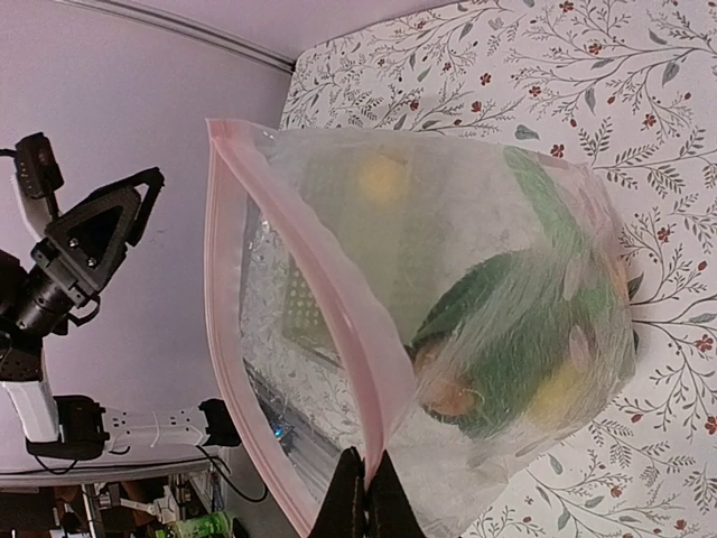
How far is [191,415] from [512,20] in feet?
2.571

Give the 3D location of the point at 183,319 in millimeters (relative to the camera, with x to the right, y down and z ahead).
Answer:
(-399, 119, 791)

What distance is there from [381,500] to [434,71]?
0.538m

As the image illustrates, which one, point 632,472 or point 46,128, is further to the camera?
point 46,128

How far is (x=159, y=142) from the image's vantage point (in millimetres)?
682

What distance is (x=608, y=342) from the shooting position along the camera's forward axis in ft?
0.586

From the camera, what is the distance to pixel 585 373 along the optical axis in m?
0.169

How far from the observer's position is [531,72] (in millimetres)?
377

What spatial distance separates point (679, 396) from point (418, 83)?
505 mm

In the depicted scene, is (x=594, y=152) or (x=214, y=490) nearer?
(x=594, y=152)

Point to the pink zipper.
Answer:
(312,249)

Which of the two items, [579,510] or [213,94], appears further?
[213,94]

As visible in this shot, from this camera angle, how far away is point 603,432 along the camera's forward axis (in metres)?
0.294

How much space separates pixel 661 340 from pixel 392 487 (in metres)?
0.329

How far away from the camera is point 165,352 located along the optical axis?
0.771m

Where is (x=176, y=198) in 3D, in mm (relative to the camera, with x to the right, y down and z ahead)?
(-388, -143, 733)

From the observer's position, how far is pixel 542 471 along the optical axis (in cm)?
33.3

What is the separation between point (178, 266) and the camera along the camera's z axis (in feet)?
2.505
